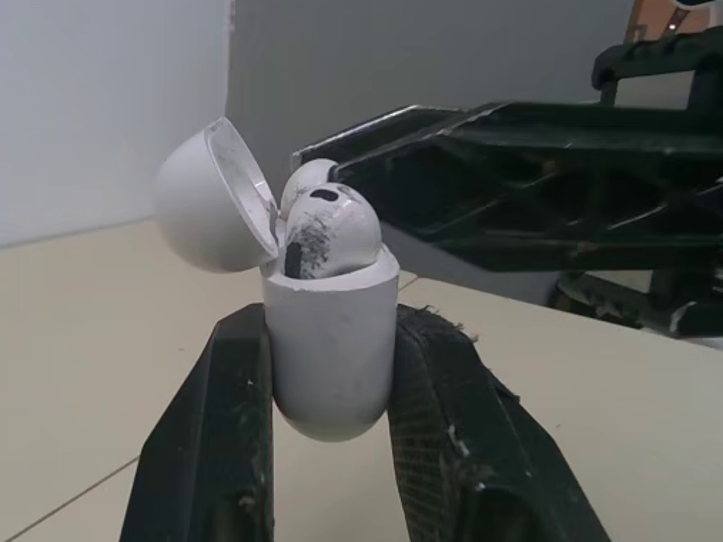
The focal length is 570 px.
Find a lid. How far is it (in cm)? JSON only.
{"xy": [200, 197], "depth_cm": 7.7}
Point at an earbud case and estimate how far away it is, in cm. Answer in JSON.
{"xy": [322, 361], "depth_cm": 7.7}
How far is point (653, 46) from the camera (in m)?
0.105
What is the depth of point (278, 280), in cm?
7.8
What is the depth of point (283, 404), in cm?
8.5
